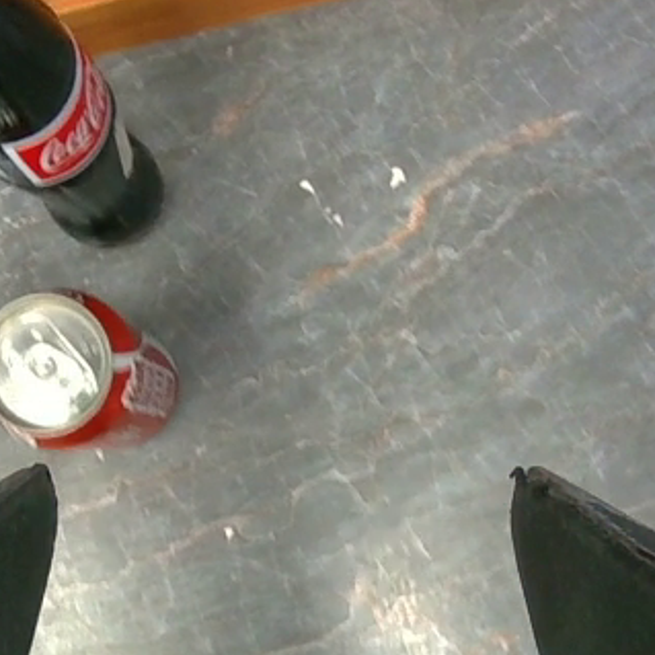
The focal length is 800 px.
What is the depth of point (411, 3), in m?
0.43
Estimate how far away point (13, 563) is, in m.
0.13
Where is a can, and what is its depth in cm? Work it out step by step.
Position in the image: (72, 378)
Edge pixels: (74, 290), (80, 446)
Apparent size = √((80 − 74)² + (446 − 290)²) = 156 px
Actual size ≈ 6.1 cm
Distance from the camera = focal length × actual size ÷ apparent size = 800 × 6.1 ÷ 156 = 31.3 cm
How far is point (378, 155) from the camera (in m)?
0.42
